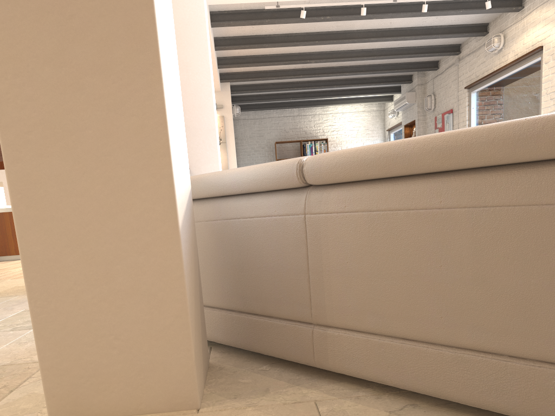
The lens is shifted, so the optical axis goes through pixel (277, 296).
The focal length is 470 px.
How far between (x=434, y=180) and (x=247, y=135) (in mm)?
11577

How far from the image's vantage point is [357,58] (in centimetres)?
782

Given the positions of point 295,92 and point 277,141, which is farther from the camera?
point 277,141

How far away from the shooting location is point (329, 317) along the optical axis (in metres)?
1.50

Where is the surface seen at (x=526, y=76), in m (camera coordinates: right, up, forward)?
(3.38, 2.98, 6.42)

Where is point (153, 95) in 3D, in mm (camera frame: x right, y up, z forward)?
(-333, 537, 1265)

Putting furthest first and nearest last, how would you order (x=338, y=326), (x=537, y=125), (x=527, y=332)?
(x=338, y=326) > (x=527, y=332) > (x=537, y=125)

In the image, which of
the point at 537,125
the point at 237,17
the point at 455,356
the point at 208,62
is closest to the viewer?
the point at 537,125

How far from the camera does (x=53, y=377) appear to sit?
54.4 inches

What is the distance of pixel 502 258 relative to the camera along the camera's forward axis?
1.09 metres

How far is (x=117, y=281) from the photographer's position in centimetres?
135

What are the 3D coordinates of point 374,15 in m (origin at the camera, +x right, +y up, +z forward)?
(1.25, 3.60, 6.06)

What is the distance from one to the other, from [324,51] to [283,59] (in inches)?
27.4

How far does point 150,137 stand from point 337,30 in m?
6.66

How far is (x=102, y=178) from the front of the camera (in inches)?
50.9

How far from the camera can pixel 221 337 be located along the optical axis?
6.36 ft

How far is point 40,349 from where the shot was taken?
1363 mm

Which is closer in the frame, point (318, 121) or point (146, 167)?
point (146, 167)

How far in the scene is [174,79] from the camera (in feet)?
4.97

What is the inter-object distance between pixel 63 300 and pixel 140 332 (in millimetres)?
233

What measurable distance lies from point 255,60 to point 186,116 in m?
3.65

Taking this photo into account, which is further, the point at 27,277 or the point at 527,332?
the point at 27,277

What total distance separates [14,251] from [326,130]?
7852mm
